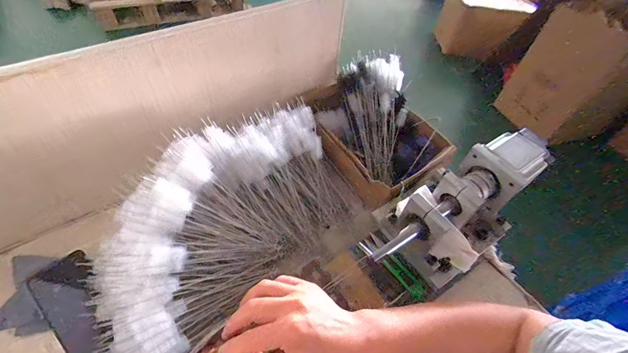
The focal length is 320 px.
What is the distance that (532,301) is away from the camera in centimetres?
52.1

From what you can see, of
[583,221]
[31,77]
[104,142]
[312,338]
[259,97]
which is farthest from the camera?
[259,97]

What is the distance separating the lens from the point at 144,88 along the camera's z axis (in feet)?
1.548

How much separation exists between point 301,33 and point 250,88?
0.449 feet

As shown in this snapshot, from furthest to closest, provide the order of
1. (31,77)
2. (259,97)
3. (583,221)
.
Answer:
(259,97) → (583,221) → (31,77)

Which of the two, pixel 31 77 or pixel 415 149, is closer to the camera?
pixel 31 77

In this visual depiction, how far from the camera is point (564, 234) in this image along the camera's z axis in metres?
0.459

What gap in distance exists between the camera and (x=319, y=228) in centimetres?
55.4

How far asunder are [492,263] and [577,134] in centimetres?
24.4

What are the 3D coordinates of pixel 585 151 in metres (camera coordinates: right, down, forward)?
(0.407, -0.038, 0.474)

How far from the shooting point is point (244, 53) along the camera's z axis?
540 mm

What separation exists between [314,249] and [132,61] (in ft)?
1.297

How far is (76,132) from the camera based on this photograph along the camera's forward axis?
1.487 feet

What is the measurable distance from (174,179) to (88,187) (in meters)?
0.193

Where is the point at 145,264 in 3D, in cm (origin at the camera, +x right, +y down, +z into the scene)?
(-20.1, 10.5, 37.9)

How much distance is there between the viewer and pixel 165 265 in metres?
0.387

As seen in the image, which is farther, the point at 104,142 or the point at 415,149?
the point at 415,149

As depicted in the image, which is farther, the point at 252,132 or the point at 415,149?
the point at 415,149

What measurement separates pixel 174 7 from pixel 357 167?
2502 millimetres

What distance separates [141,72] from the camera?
457 mm

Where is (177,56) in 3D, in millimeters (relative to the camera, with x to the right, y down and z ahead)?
(-204, -179, 473)

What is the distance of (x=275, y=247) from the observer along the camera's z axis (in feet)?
1.664

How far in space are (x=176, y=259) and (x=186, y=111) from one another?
10.07 inches
